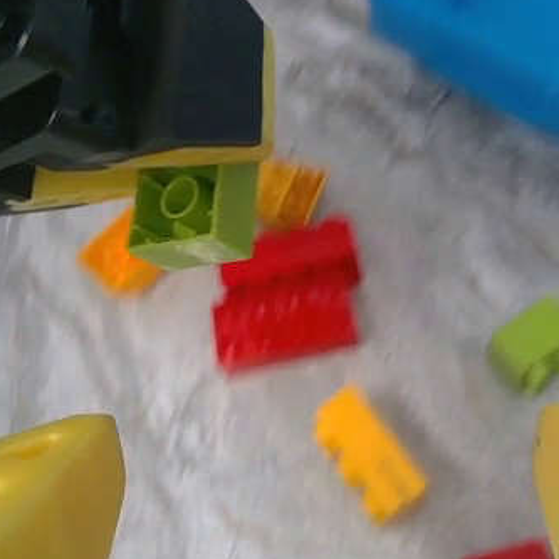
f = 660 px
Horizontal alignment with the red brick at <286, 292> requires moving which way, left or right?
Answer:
left
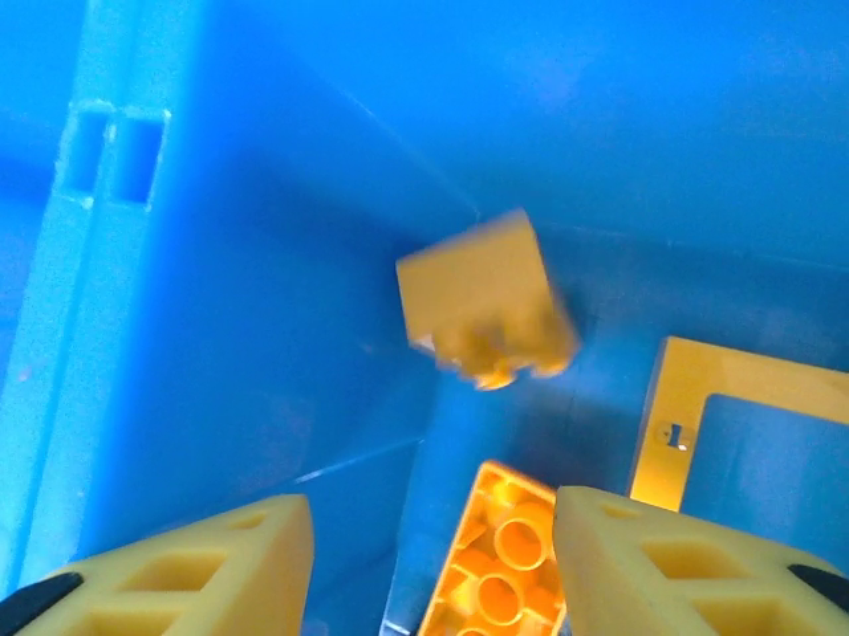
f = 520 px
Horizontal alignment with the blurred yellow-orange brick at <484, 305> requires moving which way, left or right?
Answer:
right
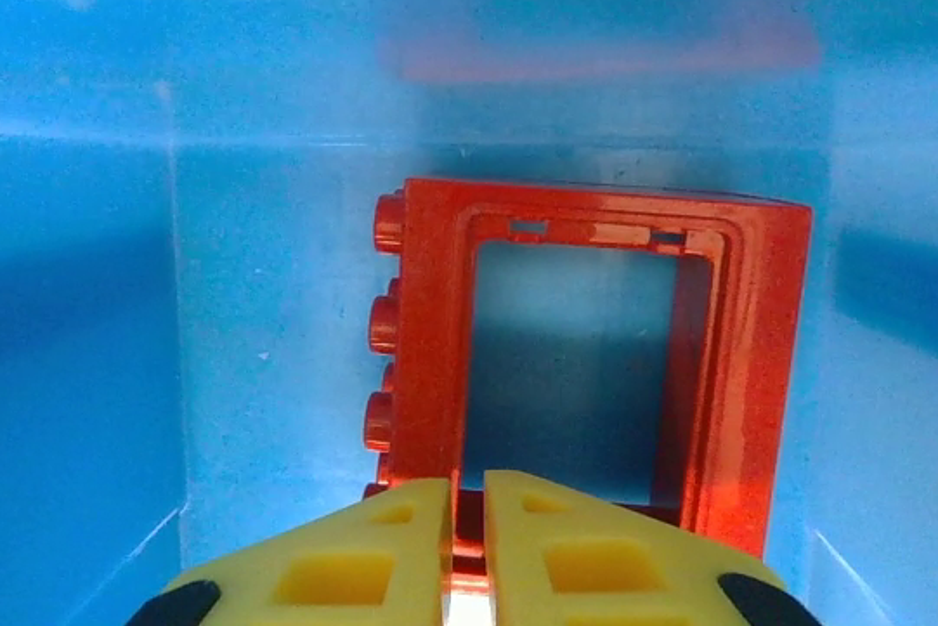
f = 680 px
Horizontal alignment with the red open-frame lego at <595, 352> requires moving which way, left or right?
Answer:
right
